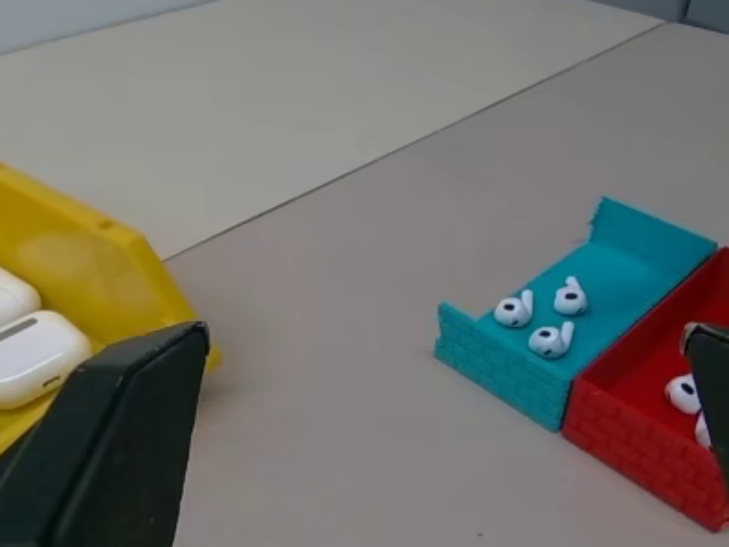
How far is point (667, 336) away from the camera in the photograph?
337 millimetres

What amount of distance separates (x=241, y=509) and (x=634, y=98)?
0.472m

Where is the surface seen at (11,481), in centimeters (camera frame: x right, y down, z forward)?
(-3.1, 1.8, 6.3)

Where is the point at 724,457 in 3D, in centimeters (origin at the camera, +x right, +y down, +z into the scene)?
(4.6, 2.4, 9.0)

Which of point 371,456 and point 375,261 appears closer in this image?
point 371,456

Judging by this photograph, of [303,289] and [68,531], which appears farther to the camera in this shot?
[303,289]

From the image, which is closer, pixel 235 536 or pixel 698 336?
pixel 698 336

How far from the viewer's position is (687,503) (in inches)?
10.05

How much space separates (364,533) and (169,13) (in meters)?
0.640

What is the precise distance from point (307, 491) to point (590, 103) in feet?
1.385

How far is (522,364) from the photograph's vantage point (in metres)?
0.295

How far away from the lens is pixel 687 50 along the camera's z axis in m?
0.669

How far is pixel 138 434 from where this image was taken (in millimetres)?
74

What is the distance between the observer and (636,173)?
18.74 inches

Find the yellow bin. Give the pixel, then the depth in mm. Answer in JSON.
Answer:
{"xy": [144, 279], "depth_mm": 283}

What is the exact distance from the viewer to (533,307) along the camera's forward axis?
0.355 metres

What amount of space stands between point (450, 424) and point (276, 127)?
299mm

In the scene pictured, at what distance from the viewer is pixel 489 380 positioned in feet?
1.021
